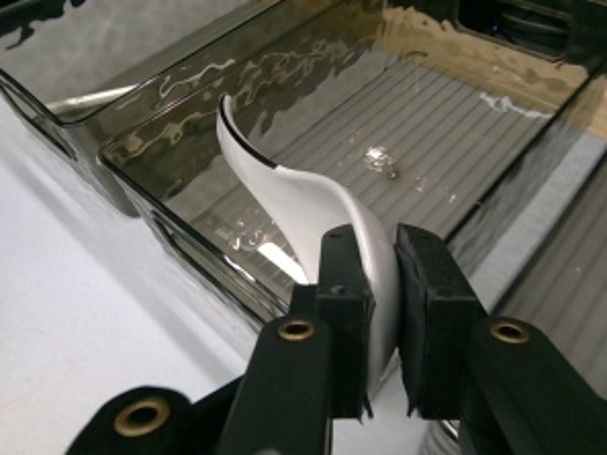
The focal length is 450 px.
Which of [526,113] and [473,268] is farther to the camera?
[526,113]

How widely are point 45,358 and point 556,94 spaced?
13.56 inches

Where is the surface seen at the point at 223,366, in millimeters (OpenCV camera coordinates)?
(-38, 67, 217)

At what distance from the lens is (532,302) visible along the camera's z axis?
213 millimetres

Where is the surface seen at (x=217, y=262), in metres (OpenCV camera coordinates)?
(-0.032, 0.013, 0.168)

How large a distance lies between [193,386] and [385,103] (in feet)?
0.749

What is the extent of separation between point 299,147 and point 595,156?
18.9 centimetres

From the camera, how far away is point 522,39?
28.8 centimetres

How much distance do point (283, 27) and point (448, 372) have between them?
0.854 feet

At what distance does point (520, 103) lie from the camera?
303 mm

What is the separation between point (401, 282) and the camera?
8.9 centimetres

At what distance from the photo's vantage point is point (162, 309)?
0.242 m

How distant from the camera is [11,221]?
29.8cm

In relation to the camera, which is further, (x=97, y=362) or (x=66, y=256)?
(x=66, y=256)

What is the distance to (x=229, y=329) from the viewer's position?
0.751 feet

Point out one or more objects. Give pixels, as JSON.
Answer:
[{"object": "white curved spoon", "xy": [299, 196]}]

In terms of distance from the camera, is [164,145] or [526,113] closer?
[164,145]

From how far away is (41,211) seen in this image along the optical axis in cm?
29.9
